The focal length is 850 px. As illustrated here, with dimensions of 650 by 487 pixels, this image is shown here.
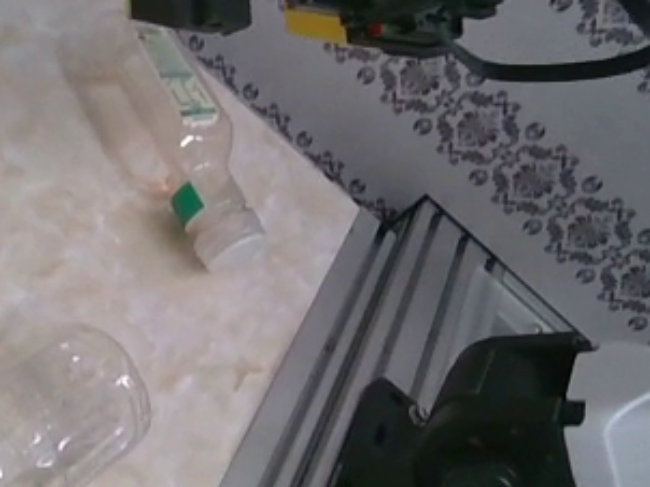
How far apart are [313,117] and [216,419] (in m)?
0.33

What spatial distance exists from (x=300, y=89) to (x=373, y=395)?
0.909 ft

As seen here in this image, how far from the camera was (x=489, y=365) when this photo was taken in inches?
16.00

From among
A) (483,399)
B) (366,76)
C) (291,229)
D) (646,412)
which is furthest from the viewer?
(366,76)

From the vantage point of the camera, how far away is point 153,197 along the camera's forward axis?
51.1 cm

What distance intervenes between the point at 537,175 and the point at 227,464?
36.0 cm

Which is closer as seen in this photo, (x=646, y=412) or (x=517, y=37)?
(x=646, y=412)

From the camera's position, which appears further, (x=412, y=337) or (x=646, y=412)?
(x=412, y=337)

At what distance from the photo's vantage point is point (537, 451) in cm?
36.7

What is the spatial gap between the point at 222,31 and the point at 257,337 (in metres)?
0.22

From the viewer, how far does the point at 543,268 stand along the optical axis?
0.72 meters

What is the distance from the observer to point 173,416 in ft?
1.41

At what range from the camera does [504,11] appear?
62.0 cm

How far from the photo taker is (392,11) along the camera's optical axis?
33.0 centimetres

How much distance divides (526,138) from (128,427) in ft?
1.38

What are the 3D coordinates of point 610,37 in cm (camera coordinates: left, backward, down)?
(-18.7, -61.1, -13.6)

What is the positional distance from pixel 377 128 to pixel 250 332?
25.5 cm

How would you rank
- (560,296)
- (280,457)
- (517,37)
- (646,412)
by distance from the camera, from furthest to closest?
(560,296), (517,37), (280,457), (646,412)

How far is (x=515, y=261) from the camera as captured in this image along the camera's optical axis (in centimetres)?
72.2

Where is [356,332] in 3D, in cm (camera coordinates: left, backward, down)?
(-1.9, -56.8, 5.9)

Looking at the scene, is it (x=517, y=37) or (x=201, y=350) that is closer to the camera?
(x=201, y=350)

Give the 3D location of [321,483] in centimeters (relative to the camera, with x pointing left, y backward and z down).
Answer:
(0.2, -47.1, 13.4)

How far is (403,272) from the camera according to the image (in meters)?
0.64
